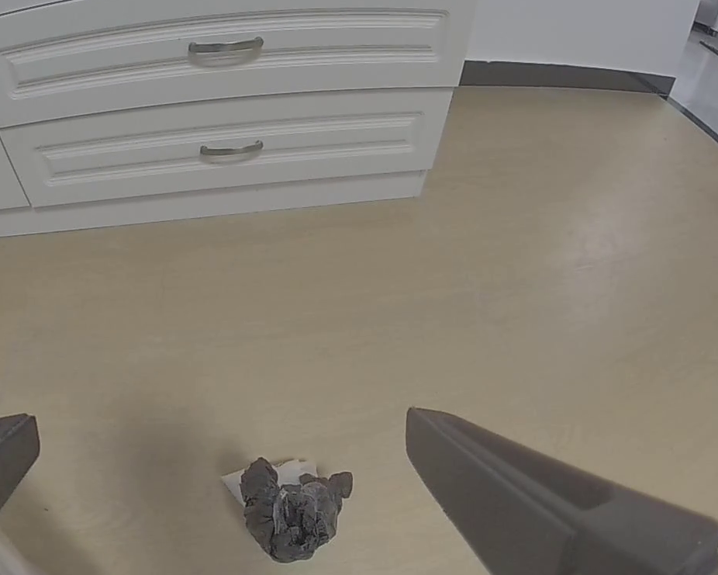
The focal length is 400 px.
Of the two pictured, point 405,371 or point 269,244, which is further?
point 269,244

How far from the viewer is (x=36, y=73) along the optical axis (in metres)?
0.396

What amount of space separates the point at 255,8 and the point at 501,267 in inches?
24.69

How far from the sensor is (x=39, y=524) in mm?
367

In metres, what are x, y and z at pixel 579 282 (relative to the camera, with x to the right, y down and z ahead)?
(0.445, 0.002, 0.815)

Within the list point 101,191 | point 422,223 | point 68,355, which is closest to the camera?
point 68,355

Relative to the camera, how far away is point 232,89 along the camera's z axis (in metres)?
0.542

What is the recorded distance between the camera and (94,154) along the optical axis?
0.544 metres

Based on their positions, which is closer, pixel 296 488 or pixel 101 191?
pixel 296 488

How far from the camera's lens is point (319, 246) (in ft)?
2.477

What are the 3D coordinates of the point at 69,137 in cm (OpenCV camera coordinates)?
(-45.5, -23.7, 50.1)

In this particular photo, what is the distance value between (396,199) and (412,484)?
1.835 ft

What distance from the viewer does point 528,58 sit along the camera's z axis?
1.331 metres

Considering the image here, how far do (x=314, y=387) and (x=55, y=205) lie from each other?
58.1 centimetres

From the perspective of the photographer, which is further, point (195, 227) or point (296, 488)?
point (195, 227)

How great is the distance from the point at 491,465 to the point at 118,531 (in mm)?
514

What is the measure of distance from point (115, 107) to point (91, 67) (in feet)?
0.250

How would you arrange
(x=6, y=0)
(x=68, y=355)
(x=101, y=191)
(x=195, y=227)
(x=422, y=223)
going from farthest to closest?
(x=422, y=223), (x=195, y=227), (x=101, y=191), (x=68, y=355), (x=6, y=0)

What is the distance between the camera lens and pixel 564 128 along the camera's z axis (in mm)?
1255

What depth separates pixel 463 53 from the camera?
2.064 feet

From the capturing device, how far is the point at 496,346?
68.6cm

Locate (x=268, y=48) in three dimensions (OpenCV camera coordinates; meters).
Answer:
(-0.113, -0.344, 0.512)

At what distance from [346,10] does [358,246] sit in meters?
0.412
